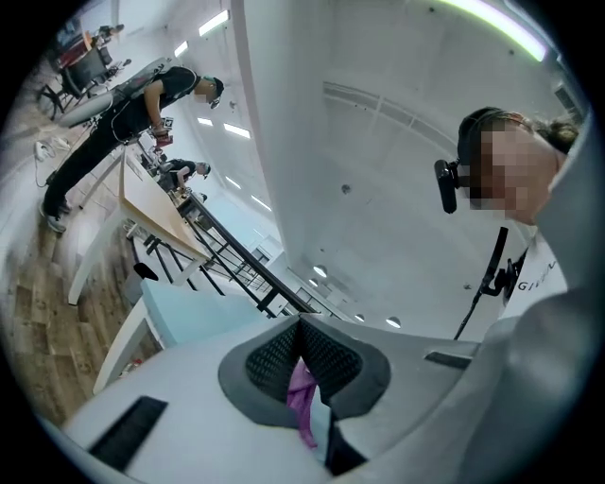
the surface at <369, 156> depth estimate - 7.4 feet
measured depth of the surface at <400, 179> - 7.1 feet
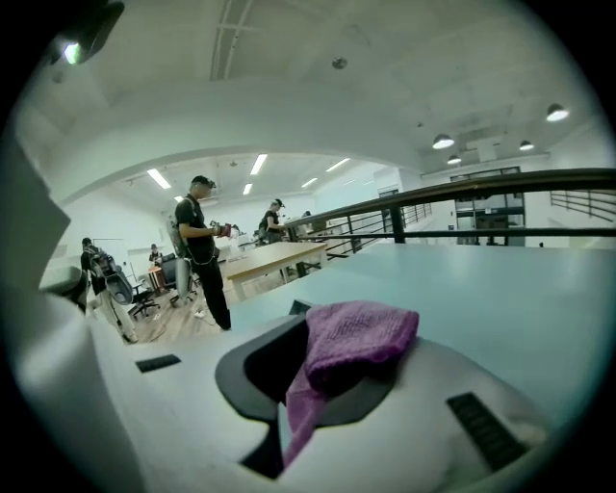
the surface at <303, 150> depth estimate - 7.4 feet
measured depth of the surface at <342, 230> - 9.8 feet
